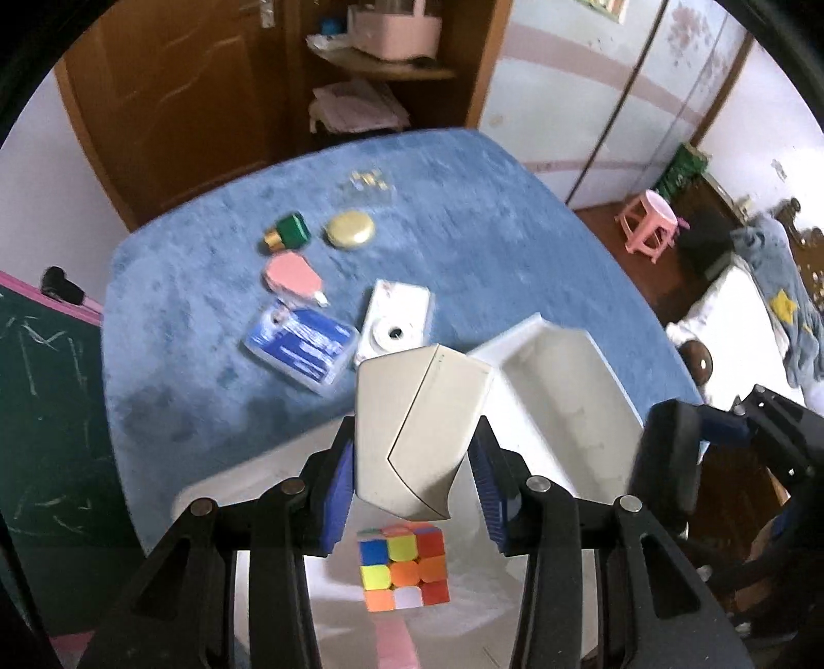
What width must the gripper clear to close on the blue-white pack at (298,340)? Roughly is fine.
6 centimetres or so.
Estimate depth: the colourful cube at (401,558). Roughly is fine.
Approximately 17 centimetres.
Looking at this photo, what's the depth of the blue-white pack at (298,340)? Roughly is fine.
Estimated at 24 centimetres.
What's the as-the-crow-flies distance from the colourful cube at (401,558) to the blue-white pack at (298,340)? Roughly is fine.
Best guess: 18 centimetres.
